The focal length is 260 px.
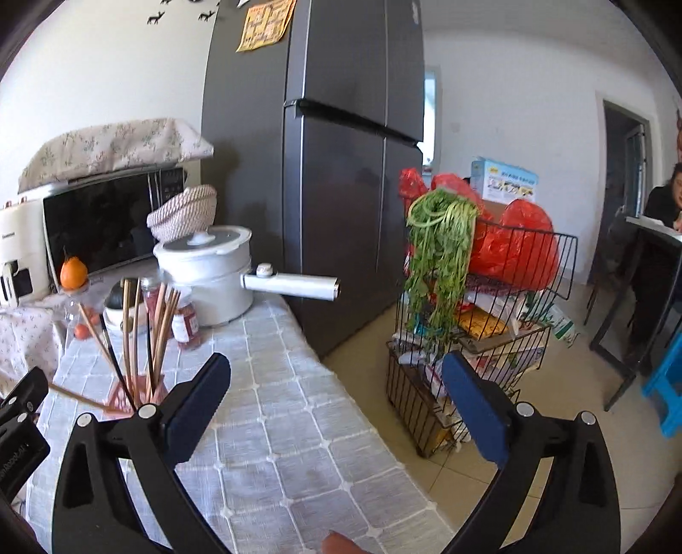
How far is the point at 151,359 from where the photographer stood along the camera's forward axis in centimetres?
24.2

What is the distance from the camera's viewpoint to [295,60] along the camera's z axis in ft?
1.59

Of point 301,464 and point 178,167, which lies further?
point 178,167

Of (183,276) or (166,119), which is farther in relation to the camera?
(166,119)

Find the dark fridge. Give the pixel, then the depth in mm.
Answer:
(341, 170), 703 mm

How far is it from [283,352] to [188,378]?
0.19 meters

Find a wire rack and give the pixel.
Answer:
(490, 341)

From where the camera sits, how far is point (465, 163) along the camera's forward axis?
225.7 centimetres

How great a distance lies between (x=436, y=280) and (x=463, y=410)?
302 millimetres

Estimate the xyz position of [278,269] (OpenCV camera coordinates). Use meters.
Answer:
(-0.165, -0.034, 0.744)

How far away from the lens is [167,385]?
363mm

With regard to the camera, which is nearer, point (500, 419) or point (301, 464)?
point (500, 419)

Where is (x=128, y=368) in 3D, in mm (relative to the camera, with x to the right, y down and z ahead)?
(-263, 111, 242)

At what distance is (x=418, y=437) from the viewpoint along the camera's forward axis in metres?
0.54

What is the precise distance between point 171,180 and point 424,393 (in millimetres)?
845

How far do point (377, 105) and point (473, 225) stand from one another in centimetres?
68.9

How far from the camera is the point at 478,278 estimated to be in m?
0.37

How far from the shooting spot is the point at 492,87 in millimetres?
1750

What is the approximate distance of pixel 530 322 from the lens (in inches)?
15.14

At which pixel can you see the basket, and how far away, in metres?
(132, 394), 0.241 metres
